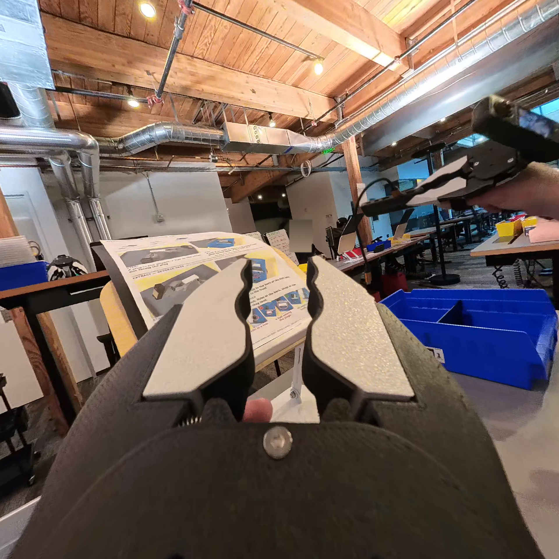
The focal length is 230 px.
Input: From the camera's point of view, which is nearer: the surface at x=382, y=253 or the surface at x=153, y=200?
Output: The surface at x=382, y=253.
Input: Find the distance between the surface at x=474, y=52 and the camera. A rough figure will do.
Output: 265 centimetres.
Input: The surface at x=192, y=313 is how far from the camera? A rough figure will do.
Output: 9 centimetres.
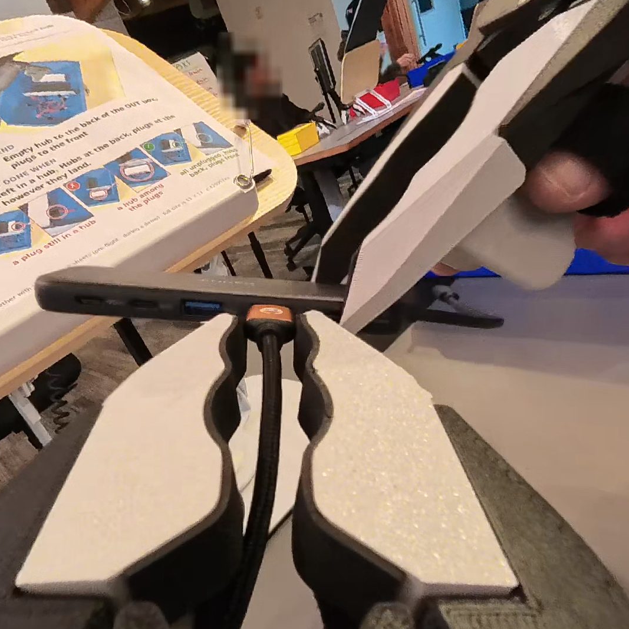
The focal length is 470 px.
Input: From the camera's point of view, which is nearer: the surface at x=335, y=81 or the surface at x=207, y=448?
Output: The surface at x=207, y=448.
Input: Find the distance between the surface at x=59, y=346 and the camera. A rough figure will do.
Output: 22 centimetres.
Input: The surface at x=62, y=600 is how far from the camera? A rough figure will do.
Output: 5 centimetres.
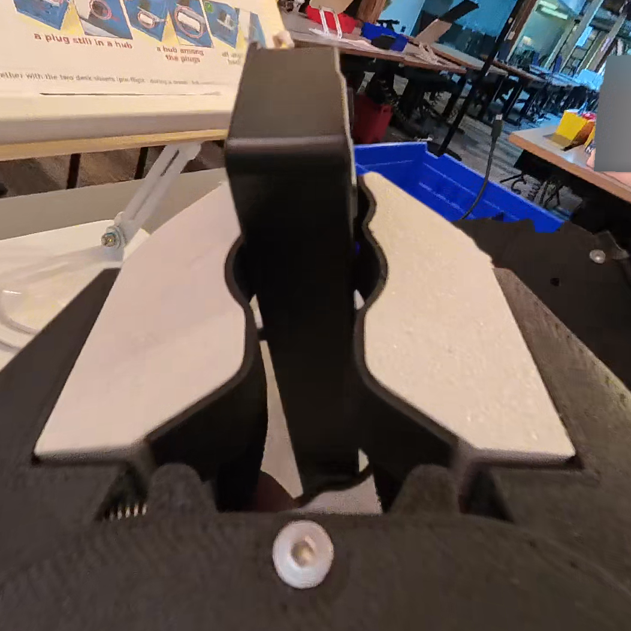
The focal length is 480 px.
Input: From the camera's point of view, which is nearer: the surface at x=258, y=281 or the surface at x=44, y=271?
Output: The surface at x=258, y=281.
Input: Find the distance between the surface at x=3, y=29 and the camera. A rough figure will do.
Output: 18 centimetres.
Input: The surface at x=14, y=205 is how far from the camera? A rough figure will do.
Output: 40 centimetres.
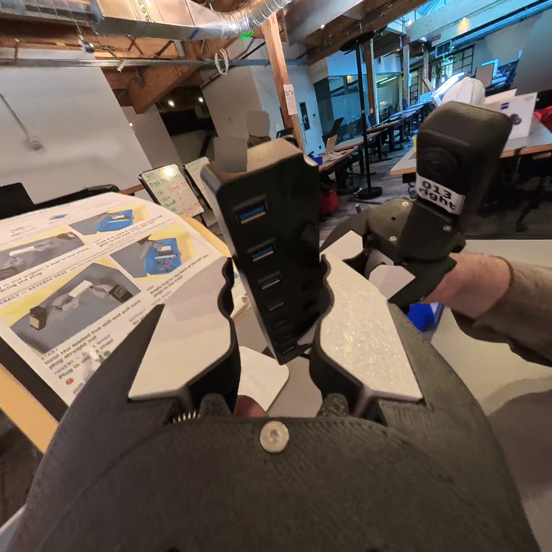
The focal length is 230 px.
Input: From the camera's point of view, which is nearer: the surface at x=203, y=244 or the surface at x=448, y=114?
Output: The surface at x=448, y=114.
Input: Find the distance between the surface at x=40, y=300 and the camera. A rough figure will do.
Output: 29 centimetres.
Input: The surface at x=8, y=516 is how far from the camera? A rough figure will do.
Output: 116 centimetres.
